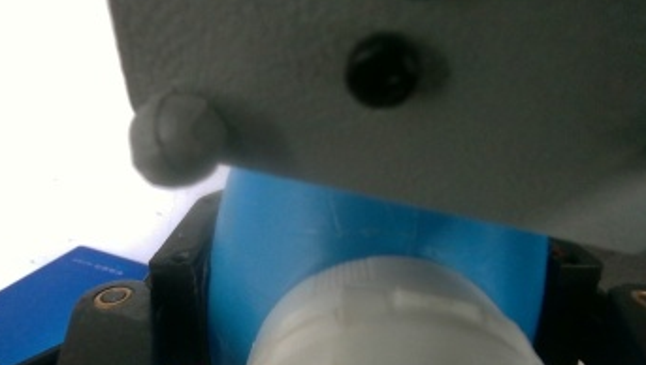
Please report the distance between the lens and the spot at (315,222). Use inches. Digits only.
2.7

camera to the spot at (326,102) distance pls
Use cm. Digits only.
4.0

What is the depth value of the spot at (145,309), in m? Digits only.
0.067

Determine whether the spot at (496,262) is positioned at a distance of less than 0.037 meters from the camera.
No.

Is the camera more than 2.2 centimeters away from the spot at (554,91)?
Yes.

